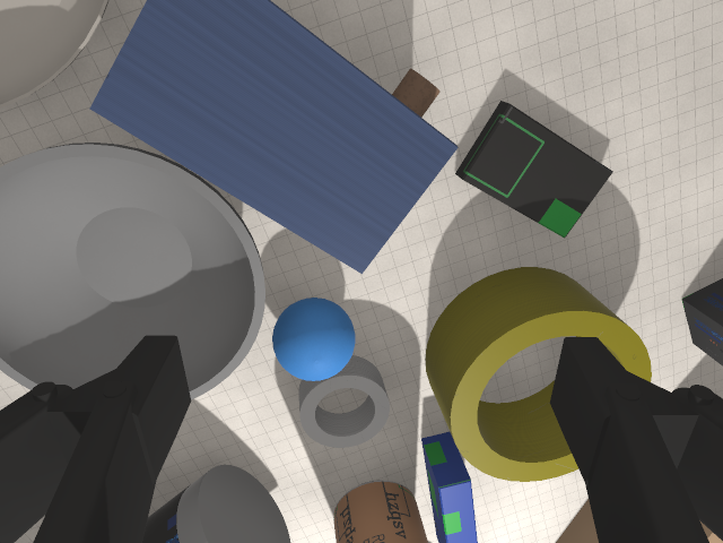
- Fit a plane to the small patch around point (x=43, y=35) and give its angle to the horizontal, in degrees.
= 15
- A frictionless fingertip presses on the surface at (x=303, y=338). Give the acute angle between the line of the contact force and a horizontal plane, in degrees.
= 53
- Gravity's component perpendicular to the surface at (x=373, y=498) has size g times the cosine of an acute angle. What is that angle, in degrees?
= 90
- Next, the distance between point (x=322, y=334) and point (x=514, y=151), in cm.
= 12.0
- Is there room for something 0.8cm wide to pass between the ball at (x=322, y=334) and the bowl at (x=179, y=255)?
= yes
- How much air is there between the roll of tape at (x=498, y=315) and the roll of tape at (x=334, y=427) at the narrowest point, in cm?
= 2.5
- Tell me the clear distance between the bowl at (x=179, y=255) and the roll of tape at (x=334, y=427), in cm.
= 4.7
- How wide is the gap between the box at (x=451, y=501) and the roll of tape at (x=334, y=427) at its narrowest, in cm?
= 3.8
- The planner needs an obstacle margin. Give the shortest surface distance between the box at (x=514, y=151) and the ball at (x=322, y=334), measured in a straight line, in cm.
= 8.2
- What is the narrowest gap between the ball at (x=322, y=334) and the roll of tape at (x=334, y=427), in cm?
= 0.6
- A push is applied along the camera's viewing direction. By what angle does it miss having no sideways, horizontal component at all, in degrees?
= 26
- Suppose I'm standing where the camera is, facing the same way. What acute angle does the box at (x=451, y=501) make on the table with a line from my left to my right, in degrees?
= 80
